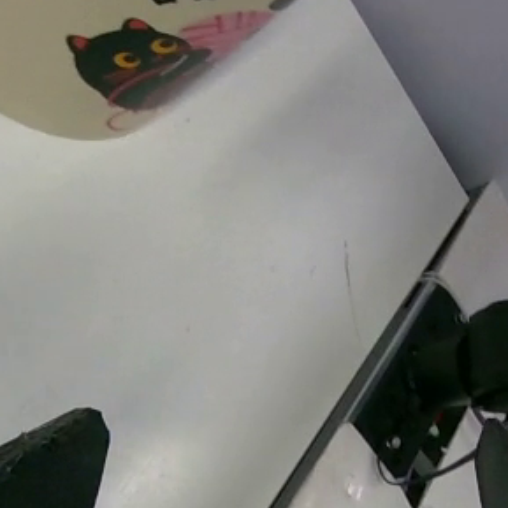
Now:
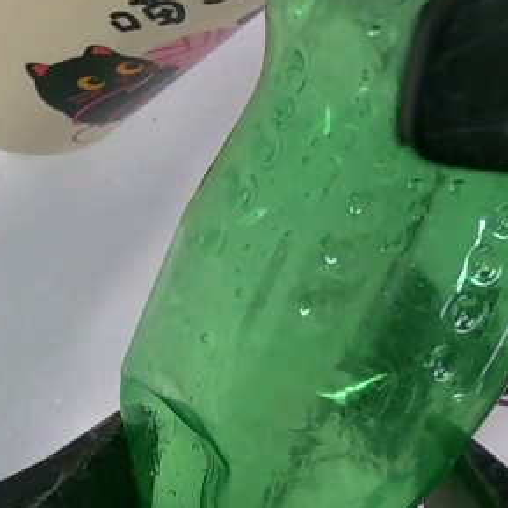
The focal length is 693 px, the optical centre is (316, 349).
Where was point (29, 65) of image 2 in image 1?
[69, 38]
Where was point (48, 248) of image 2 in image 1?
[75, 227]
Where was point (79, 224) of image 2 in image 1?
[108, 208]
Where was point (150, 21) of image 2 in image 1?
out of view
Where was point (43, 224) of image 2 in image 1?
[72, 203]
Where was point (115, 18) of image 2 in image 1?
out of view
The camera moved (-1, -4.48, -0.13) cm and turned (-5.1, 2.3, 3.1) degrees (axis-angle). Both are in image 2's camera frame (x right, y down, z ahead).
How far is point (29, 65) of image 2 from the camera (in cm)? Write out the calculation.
Match in image 1: (69, 38)
Lens distortion: small
Corrected for the turn = (69, 38) rotated by (5.1, -2.3, -3.1) degrees = (6, -29)
Shift in y = -29 - 65 = -94 px
Pixels from centre = -29 - 349 = -378 px
Depth = (focal length * move down - pixels from centre * move ahead) / shift = (693 * (-4.48) - (-378) * (-0.13)) / (-94) = (-3104.64 - 49.14) / (-94) = -3153.78 / (-94) = 33.6 cm
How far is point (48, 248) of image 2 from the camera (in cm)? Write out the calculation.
Match in image 1: (75, 227)
Lens distortion: small
Corrected for the turn = (75, 227) rotated by (5.1, -2.3, -3.1) degrees = (30, 174)
Shift in y = 174 - 248 = -74 px
Pixels from centre = 174 - 349 = -175 px
Depth = (focal length * move down - pixels from centre * move ahead) / shift = (693 * (-4.48) - (-175) * (-0.13)) / (-74) = (-3104.64 - 22.75) / (-74) = -3127.39 / (-74) = 42.3 cm
